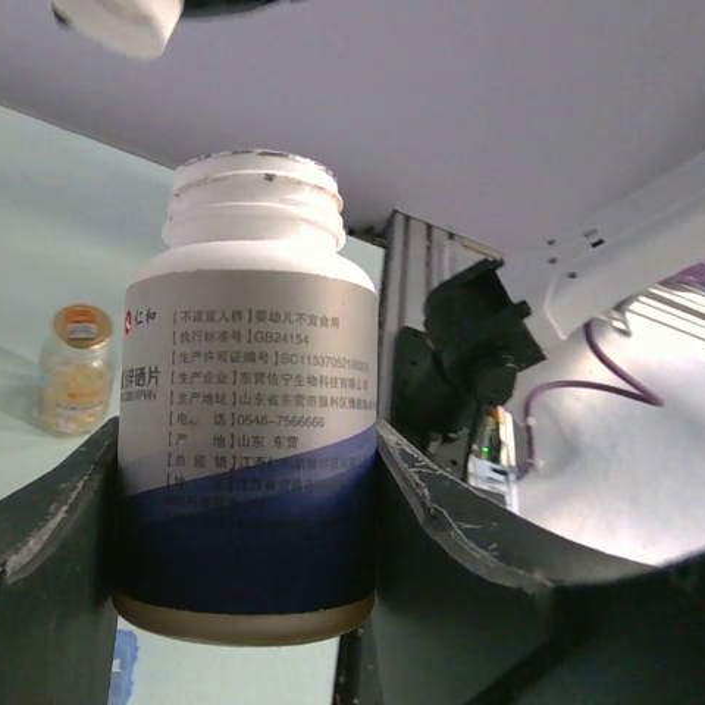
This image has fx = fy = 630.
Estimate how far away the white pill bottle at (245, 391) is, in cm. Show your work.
Real span ≈ 8.5 cm
Endpoints: (242, 643), (249, 151)
Span in the image = √((249 − 242)² + (643 − 151)²) = 492 px
Distance = focal length × real span / span in the image = 630 × 8.5 / 492 = 10.9 cm
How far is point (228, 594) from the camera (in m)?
0.101
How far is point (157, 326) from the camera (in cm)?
11.1
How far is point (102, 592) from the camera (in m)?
0.109
